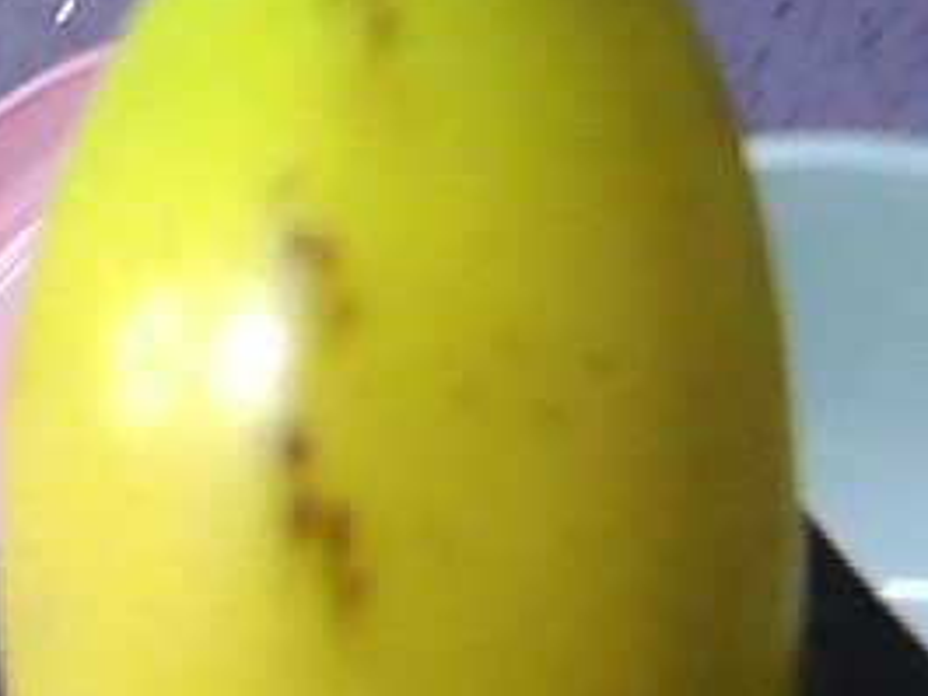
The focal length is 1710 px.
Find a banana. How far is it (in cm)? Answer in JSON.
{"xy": [404, 547], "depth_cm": 6.4}
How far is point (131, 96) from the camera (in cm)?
7.5
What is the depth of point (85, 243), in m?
0.073
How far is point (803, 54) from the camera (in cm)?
31.4
